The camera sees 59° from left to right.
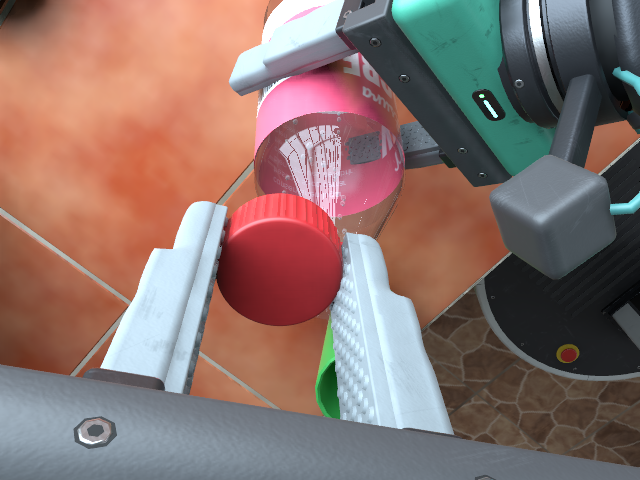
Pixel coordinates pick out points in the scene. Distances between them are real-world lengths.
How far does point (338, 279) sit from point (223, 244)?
31 mm

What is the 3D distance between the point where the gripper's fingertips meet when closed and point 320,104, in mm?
100

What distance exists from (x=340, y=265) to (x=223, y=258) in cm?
3.0

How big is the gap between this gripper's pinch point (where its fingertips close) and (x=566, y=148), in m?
0.09

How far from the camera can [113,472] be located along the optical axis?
0.06 meters

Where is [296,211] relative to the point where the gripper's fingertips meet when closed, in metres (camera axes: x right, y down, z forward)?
(0.005, -0.010, -0.017)

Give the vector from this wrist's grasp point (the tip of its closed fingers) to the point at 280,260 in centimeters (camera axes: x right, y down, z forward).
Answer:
(0.1, 0.3, -1.6)

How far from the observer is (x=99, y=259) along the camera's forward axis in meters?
0.47

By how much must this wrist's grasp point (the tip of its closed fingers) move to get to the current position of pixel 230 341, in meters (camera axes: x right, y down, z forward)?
(-0.067, 0.087, 0.336)

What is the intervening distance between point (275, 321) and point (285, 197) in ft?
0.11

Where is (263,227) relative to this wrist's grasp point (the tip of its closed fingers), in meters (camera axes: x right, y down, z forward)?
(-0.003, -0.006, -0.021)

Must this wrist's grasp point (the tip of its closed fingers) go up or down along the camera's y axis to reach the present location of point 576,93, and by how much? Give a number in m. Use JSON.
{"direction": "up", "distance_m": 0.049}

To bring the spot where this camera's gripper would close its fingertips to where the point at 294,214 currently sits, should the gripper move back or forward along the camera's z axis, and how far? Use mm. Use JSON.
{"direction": "back", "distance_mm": 19}

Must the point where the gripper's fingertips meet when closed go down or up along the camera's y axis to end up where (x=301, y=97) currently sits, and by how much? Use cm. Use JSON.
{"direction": "up", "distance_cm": 6.5}

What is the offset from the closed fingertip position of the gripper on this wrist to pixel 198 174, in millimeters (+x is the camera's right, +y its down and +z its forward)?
(-83, -53, 277)

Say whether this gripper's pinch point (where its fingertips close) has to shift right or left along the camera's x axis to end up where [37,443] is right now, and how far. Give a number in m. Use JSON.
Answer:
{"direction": "left", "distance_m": 0.020}

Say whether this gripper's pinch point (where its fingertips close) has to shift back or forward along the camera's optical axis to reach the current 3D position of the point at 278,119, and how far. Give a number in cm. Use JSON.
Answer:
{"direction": "forward", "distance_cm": 8.5}

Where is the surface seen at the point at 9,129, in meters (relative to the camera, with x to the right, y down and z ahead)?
(-0.236, -0.084, 0.434)

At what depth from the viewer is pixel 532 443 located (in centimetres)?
166.2

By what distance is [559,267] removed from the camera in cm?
15.8
